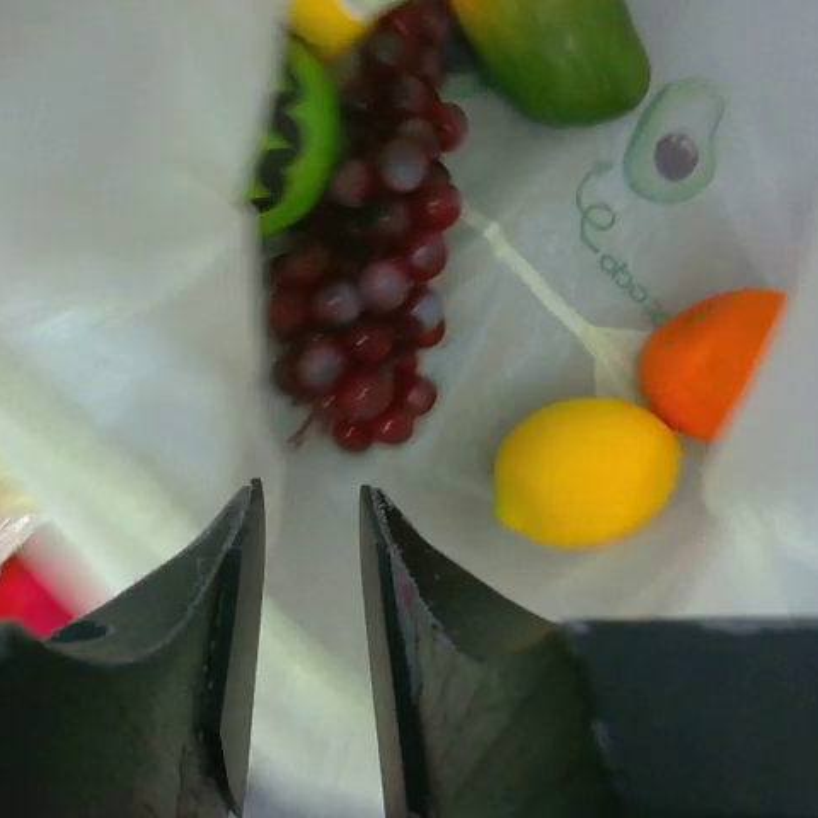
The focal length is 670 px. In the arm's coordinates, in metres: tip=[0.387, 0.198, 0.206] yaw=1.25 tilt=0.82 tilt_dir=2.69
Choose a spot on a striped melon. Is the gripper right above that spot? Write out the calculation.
Striped melon: pixel (299, 147)
Going straight down, the gripper lands at: (269, 439)
Gap right in the image ≈ 0.008 m
Gap up in the image ≈ 0.108 m
Image right, in the arm's axes = (cos(yaw), sin(yaw)) = (cos(1.25), sin(1.25)) = (0.315, 0.949)
Image up, in the arm's axes = (-sin(yaw), cos(yaw)) = (-0.949, 0.315)
Move = gap right × image right + gap up × image up = 0.008 × (0.315, 0.949) + 0.108 × (-0.949, 0.315) = (-0.100, 0.042) m
Target = tip + move = (0.387, 0.198) + (-0.100, 0.042) = (0.287, 0.240) m
Length of the move = √((-0.100)² + 0.042²) = 0.108 m
Lined up (within 0.02 m)? 0.108 ≥ 0.02, so no
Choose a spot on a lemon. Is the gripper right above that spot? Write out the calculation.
Lemon: pixel (585, 469)
Going straight down, the gripper lands at: (269, 439)
Gap right in the image ≈ 0.138 m
Gap up in the image ≈ -0.014 m
Image right, in the arm's axes = (cos(yaw), sin(yaw)) = (cos(1.25), sin(1.25)) = (0.315, 0.949)
Image up, in the arm's axes = (-sin(yaw), cos(yaw)) = (-0.949, 0.315)
Move = gap right × image right + gap up × image up = 0.138 × (0.315, 0.949) + (-0.014) × (-0.949, 0.315) = (0.057, 0.127) m
Target = tip + move = (0.387, 0.198) + (0.057, 0.127) = (0.444, 0.325) m
Length of the move = √(0.057² + 0.127²) = 0.139 m
Lined up (within 0.02 m)? 0.139 ≥ 0.02, so no
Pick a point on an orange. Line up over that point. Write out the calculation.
Orange: pixel (708, 360)
Going straight down, the gripper lands at: (269, 439)
Gap right in the image ≈ 0.190 m
Gap up in the image ≈ 0.034 m
Image right, in the arm's axes = (cos(yaw), sin(yaw)) = (cos(1.25), sin(1.25)) = (0.315, 0.949)
Image up, in the arm's axes = (-sin(yaw), cos(yaw)) = (-0.949, 0.315)
Move = gap right × image right + gap up × image up = 0.190 × (0.315, 0.949) + 0.034 × (-0.949, 0.315) = (0.028, 0.191) m
Target = tip + move = (0.387, 0.198) + (0.028, 0.191) = (0.415, 0.389) m
Length of the move = √(0.028² + 0.191²) = 0.193 m
Lined up already (within 0.02 m)? 0.193 ≥ 0.02, so no
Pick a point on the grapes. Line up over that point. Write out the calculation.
Grapes: pixel (367, 254)
Going straight down, the gripper lands at: (269, 439)
Gap right in the image ≈ 0.039 m
Gap up in the image ≈ 0.077 m
Image right, in the arm's axes = (cos(yaw), sin(yaw)) = (cos(1.25), sin(1.25)) = (0.315, 0.949)
Image up, in the arm's axes = (-sin(yaw), cos(yaw)) = (-0.949, 0.315)
Move = gap right × image right + gap up × image up = 0.039 × (0.315, 0.949) + 0.077 × (-0.949, 0.315) = (-0.061, 0.061) m
Target = tip + move = (0.387, 0.198) + (-0.061, 0.061) = (0.326, 0.259) m
Length of the move = √((-0.061)² + 0.061²) = 0.086 m
Lined up already (within 0.02 m)? 0.086 ≥ 0.02, so no
